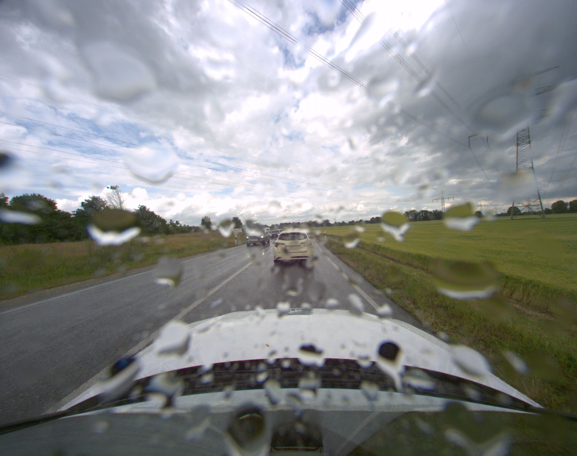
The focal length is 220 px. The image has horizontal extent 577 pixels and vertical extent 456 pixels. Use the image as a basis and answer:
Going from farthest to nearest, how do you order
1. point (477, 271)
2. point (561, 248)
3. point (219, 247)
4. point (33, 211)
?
1. point (33, 211)
2. point (219, 247)
3. point (561, 248)
4. point (477, 271)

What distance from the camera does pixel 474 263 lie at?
8127mm

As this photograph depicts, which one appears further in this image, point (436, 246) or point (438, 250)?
point (436, 246)

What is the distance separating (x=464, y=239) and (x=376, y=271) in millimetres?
21280

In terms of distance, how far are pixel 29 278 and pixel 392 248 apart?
1518cm

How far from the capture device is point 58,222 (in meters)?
48.3

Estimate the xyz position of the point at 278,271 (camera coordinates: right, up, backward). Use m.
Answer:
(-0.51, -1.58, -7.76)

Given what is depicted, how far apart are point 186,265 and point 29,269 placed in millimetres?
7149

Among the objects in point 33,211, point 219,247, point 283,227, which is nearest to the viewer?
point 283,227

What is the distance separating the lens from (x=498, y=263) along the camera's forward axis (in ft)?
27.9

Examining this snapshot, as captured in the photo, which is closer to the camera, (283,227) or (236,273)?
(236,273)

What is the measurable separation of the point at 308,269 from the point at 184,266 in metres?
5.39

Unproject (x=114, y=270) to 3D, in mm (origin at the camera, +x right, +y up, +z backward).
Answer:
(-7462, -1827, -9071)

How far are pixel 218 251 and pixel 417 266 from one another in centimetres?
1296

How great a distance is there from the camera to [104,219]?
2594 inches

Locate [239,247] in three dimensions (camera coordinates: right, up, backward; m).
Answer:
(-4.73, -1.82, -19.36)

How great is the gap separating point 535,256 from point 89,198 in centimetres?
9299

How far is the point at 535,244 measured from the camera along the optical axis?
599 inches

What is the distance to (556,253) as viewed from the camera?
11.2 m

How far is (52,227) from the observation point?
46987mm

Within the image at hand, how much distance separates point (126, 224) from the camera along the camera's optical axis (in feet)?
245

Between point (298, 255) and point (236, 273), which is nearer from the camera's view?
point (236, 273)

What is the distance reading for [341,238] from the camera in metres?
30.6
